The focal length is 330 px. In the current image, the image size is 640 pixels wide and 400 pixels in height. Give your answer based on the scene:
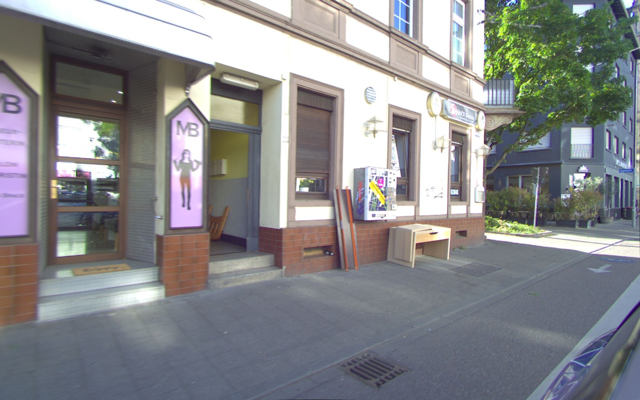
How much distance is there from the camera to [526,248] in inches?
381

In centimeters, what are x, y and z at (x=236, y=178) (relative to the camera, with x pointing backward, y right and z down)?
(-710, -170, -36)

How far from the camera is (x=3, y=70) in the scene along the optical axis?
3.42 meters

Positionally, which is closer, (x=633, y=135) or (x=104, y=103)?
(x=104, y=103)

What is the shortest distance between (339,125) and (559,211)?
19161mm

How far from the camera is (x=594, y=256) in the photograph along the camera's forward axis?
8.67m

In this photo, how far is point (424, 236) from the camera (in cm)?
700

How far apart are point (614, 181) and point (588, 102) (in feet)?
42.9

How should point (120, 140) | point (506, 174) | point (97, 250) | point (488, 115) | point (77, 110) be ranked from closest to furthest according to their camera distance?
point (77, 110) < point (120, 140) < point (97, 250) < point (488, 115) < point (506, 174)

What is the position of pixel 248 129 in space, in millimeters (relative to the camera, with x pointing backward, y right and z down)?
(-5982, -1215, -1165)

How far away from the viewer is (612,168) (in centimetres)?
2339

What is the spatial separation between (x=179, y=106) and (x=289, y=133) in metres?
1.84

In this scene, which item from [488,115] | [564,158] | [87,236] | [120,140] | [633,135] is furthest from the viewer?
[633,135]

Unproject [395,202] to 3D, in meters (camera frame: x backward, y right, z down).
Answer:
(-7.45, 1.79, 0.13)

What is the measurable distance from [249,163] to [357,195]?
2249 mm

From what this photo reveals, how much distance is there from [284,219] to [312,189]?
915 mm

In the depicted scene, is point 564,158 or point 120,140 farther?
point 564,158

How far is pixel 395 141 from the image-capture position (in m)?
9.09

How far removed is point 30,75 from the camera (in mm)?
3578

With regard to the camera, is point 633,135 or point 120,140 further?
point 633,135

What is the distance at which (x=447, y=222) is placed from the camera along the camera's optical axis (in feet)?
29.6

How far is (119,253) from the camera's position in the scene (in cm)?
508

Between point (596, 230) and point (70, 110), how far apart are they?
72.3ft
